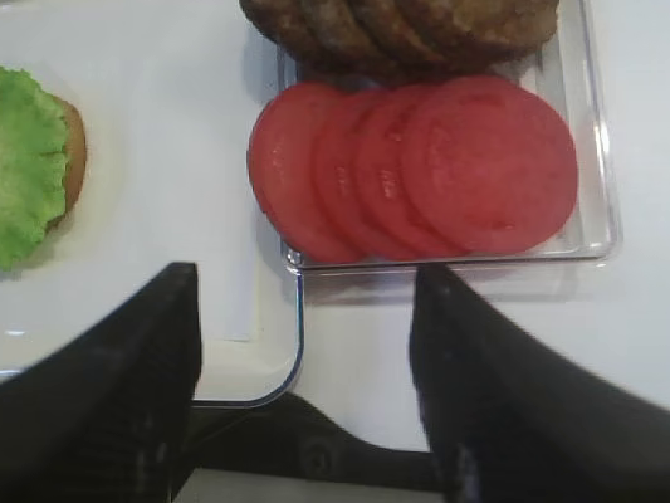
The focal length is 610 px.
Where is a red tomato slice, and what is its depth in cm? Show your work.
Location: (489, 166)
Edges: (402, 165), (576, 165)
Size in pixels = 576 - 402 = 174 px
Actual size ≈ 7.7 cm
Distance from the camera = focal length · actual size / size in pixels = 610 · 7.7 / 174 = 27.0 cm
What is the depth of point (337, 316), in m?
0.299
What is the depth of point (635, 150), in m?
0.275
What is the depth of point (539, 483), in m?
0.061
